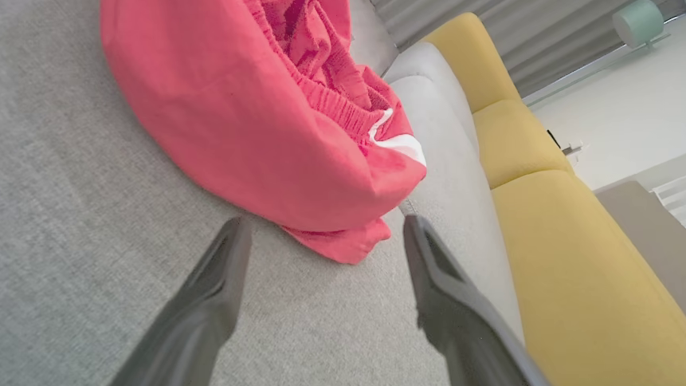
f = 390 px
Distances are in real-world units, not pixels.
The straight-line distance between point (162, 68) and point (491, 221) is 108.3 centimeters.
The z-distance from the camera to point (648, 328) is 83.7 centimeters.
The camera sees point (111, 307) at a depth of 13.8 centimeters.
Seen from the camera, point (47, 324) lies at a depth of 12.0 centimeters.
